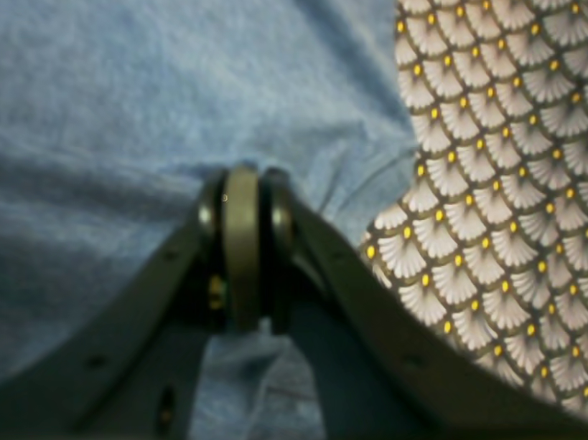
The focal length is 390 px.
Estimate how far from the lens the point at (1, 201) is.
0.139 meters.

Where along the depth axis is the point at (151, 218), counting from the camera?
0.161 meters.

What is the distance between the point at (530, 148) and the point at (266, 49), measured point to point?
0.191 meters.

The point at (530, 148): how much farther than the point at (266, 49)?
0.080 meters.

Of the point at (584, 110) and the point at (222, 375), which one is farther from the camera?
The point at (584, 110).

Distance between the point at (443, 55) and the point at (584, 110) please
0.111 meters.

How far back from the lens is the point at (443, 55)?
0.257 meters.

